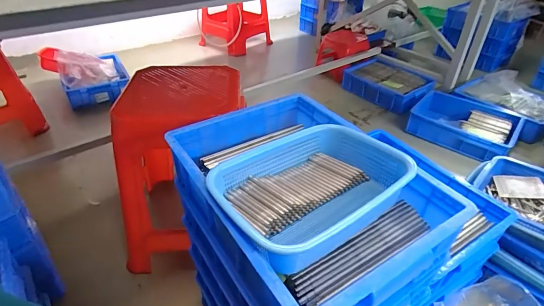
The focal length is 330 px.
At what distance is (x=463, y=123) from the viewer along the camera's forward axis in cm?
152.7

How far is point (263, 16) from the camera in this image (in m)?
2.415

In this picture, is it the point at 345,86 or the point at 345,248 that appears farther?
the point at 345,86

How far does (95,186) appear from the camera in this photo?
54.29 inches

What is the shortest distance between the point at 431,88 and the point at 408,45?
66.8cm

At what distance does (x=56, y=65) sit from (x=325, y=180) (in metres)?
1.507

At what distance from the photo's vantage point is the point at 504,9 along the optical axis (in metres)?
2.170

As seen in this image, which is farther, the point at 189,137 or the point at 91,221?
the point at 91,221

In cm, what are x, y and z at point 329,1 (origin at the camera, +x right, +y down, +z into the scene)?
(41.8, -110.2, 244.1)

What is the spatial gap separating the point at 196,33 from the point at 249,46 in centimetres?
43.7

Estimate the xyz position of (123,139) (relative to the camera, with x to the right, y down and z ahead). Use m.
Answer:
(-0.335, -0.031, 0.757)

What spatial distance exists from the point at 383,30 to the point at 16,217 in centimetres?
226.1

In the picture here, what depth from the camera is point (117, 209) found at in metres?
1.125

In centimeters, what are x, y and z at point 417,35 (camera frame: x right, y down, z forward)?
(99.4, -80.0, 229.2)

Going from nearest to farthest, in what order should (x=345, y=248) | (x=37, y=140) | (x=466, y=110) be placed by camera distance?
1. (x=345, y=248)
2. (x=37, y=140)
3. (x=466, y=110)

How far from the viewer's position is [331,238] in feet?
1.542

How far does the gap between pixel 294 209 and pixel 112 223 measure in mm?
851

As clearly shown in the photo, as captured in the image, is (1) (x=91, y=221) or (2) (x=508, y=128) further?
(2) (x=508, y=128)

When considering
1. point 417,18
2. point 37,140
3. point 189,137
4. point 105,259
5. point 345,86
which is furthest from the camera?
point 417,18

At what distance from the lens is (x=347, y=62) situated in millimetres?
1938

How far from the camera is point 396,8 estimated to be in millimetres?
2503

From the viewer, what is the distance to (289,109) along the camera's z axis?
2.300ft

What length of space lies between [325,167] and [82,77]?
1.435m
